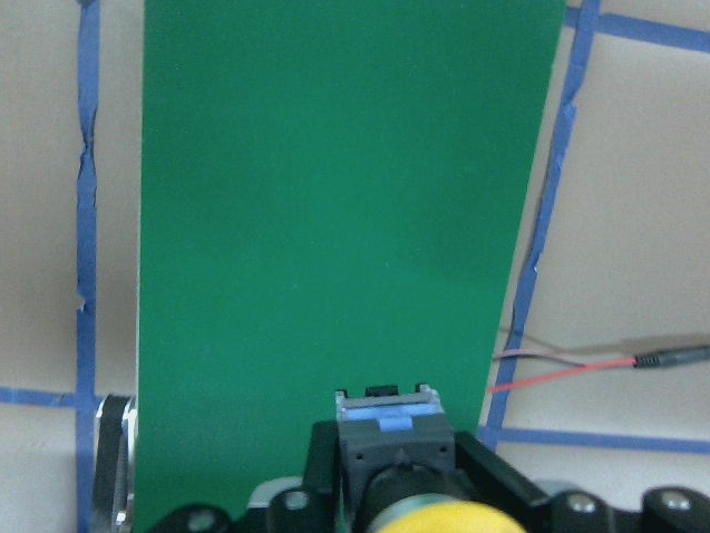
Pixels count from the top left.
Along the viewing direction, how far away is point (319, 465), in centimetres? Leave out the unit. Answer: 12.6
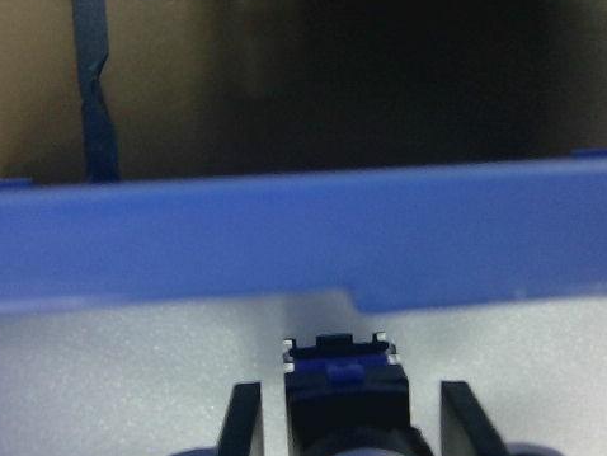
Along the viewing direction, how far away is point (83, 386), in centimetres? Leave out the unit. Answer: 17.3
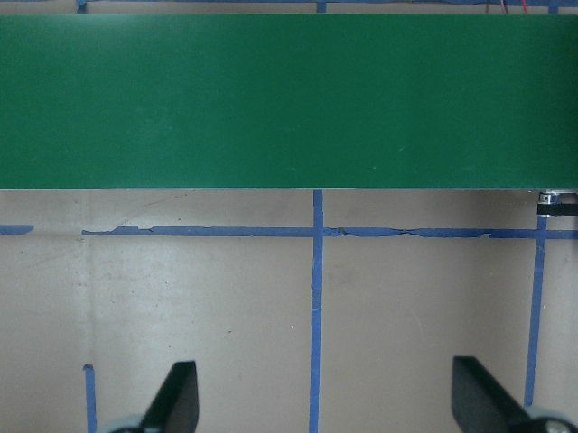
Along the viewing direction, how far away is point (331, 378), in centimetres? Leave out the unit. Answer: 46.0
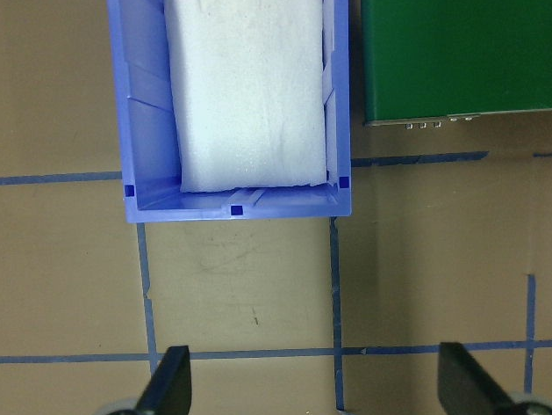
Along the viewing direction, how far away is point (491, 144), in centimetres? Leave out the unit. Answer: 47.5
